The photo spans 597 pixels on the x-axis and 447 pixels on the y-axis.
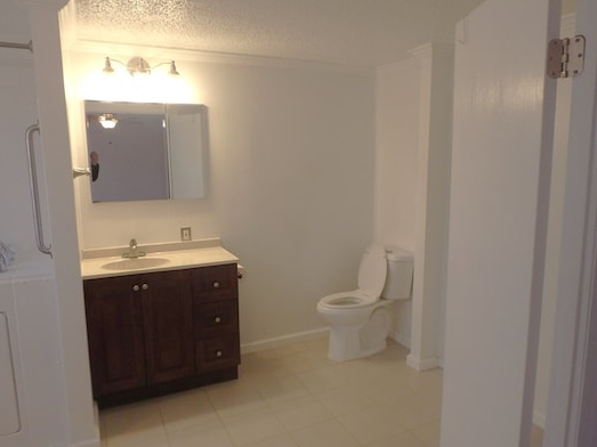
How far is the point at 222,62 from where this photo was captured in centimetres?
305

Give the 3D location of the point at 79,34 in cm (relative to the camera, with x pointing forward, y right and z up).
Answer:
(257, -125, 108)

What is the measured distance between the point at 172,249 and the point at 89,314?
0.74 meters

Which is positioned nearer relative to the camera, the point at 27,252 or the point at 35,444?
the point at 35,444

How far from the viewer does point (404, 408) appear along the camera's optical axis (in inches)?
100

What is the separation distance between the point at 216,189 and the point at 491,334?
235cm

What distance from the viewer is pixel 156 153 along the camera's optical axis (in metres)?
2.97

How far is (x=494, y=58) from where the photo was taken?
3.74 feet

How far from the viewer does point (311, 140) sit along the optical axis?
340cm

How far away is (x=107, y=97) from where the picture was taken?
9.27 feet

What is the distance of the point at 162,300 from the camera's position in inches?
103

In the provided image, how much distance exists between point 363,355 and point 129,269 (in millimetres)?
1783

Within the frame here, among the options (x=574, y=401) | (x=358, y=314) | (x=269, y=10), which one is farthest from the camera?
(x=358, y=314)

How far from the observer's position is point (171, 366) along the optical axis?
269 centimetres

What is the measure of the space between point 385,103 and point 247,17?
61.2 inches

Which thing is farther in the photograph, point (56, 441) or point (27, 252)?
point (27, 252)

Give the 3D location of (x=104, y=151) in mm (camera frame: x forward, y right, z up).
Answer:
(2842, -1232, 460)

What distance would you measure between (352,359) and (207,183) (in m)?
1.68

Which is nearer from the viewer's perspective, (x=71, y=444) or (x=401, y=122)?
(x=71, y=444)

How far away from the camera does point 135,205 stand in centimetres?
297

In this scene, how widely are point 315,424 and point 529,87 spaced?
6.82ft

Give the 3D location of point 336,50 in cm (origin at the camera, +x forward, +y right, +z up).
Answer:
(294, 26, 117)

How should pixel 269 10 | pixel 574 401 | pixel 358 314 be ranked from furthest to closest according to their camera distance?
pixel 358 314, pixel 269 10, pixel 574 401
